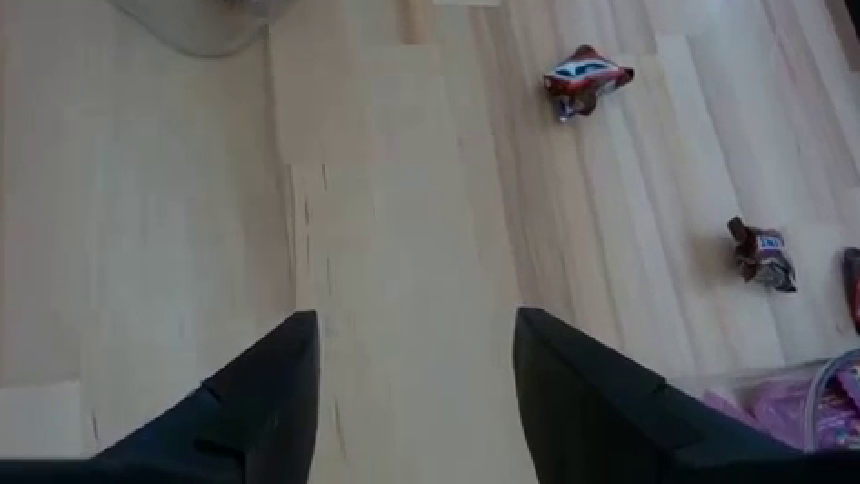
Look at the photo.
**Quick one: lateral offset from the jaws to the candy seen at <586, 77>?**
right by 11.4 cm

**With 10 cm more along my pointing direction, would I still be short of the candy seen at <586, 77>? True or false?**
true

